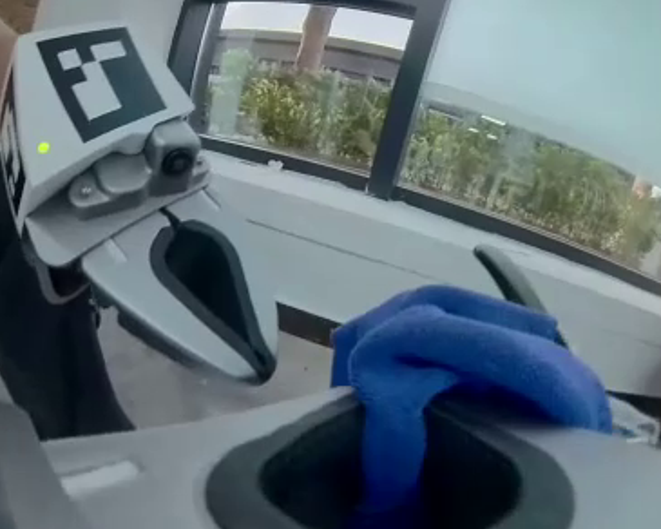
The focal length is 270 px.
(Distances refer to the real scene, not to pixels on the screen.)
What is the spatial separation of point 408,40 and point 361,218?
0.564 metres

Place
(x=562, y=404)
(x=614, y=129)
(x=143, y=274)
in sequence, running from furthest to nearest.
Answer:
(x=614, y=129) → (x=143, y=274) → (x=562, y=404)

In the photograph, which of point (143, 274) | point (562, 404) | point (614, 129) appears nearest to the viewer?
point (562, 404)

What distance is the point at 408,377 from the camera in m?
0.082

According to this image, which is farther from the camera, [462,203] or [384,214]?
[462,203]

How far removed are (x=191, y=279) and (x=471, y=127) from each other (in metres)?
0.904

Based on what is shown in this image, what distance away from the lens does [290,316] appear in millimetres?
754

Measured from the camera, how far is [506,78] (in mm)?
637

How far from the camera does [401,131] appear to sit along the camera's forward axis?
0.732 m

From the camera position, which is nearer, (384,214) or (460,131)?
(384,214)

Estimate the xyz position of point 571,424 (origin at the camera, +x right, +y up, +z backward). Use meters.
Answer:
(0.063, -0.046, -0.050)

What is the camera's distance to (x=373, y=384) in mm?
88

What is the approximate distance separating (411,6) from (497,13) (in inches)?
10.71

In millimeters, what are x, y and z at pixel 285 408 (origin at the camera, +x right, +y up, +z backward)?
(-16, -46, -85)

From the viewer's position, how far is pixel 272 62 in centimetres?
89.3

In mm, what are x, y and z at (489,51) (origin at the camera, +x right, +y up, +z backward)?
(459, 672, -618)

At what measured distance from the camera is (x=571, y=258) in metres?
0.706

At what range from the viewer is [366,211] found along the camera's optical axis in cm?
64.4

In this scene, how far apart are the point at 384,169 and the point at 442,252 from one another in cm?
34.8

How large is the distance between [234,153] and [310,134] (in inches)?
11.35

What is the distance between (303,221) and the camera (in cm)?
65.3

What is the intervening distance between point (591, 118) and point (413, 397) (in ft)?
3.591
